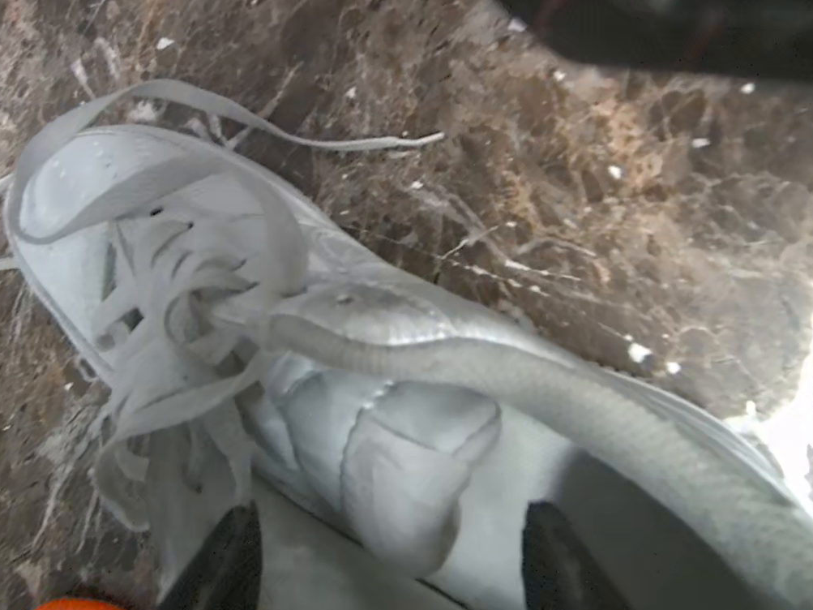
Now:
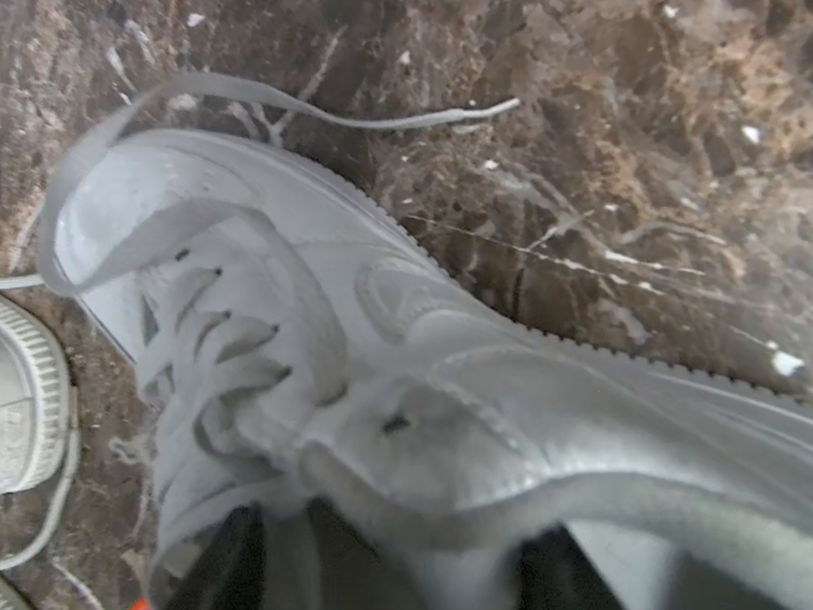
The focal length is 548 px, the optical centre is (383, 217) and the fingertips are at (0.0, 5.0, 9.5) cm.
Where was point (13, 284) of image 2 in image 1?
out of view
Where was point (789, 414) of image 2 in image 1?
[639, 383]
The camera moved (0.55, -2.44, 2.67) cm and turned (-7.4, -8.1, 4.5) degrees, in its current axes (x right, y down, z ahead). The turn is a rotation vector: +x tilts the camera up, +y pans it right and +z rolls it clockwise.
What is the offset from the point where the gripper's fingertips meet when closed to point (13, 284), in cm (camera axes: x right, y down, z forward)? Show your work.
Same point in image 1: out of view, so can't triangulate
Estimated depth ≈ 27.2 cm
Right of the camera ≈ -18.4 cm
Down from the camera ≈ 3.1 cm
From the fingertips = (right, down, depth) - fingertips = (-18.4, 3.1, 27.2) - (0.0, 5.0, 9.5) = (-18.4, -1.9, 17.7) cm
Between the fingers? no
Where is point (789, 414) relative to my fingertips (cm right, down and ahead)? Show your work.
Same point in image 1: (639, 383)
Lens distortion: small
Without the rotation = (639, 383) rotated by (7.4, 8.1, -4.5) degrees = (742, 294)
Shift in y = 294 - 414 = -120 px
Pixels from centre = 294 - 217 = 77 px
Depth = (focal length × move down - pixels from centre × move ahead) / shift = (548 × (-2.44) - 77 × 2.67) / (-120) = (-1337.12 - 205.59) / (-120) = -1542.71 / (-120) = 12.9 cm
Right of the camera ≈ 9.6 cm
Down from the camera ≈ 4.4 cm
From the fingertips = (right, down, depth) - fingertips = (9.6, 4.4, 12.9) - (0.0, 5.0, 9.5) = (9.6, -0.6, 3.4) cm
Between the fingers? no
